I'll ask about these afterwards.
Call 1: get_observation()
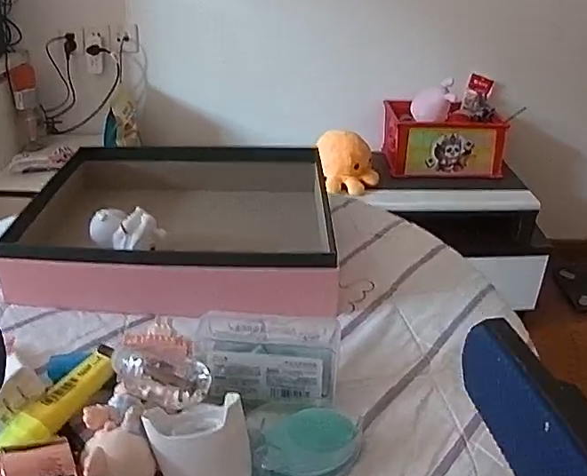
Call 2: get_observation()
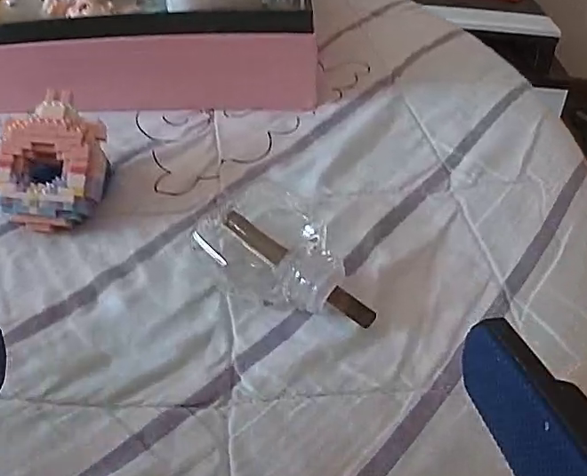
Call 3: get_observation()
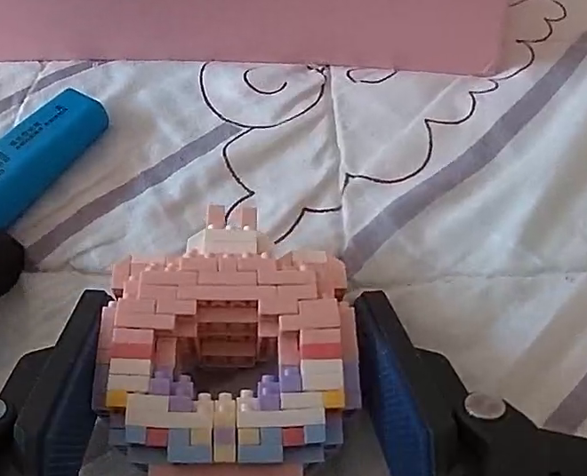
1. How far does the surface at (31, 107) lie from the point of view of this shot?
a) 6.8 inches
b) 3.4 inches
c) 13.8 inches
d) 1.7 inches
a) 6.8 inches
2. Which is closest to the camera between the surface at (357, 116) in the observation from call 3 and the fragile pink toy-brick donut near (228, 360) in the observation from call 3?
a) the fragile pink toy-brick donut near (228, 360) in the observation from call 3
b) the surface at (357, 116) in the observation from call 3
a) the fragile pink toy-brick donut near (228, 360) in the observation from call 3
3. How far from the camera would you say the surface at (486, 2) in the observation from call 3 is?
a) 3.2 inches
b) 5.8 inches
b) 5.8 inches
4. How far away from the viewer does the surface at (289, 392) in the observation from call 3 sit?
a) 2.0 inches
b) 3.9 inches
b) 3.9 inches
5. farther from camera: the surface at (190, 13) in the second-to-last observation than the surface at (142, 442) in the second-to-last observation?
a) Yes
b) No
a) Yes
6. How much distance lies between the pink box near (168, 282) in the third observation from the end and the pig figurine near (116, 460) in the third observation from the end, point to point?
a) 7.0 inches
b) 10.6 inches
a) 7.0 inches
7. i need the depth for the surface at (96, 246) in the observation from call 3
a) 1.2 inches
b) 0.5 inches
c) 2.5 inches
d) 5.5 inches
d) 5.5 inches
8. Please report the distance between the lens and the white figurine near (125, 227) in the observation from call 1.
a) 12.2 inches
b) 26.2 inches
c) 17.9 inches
c) 17.9 inches
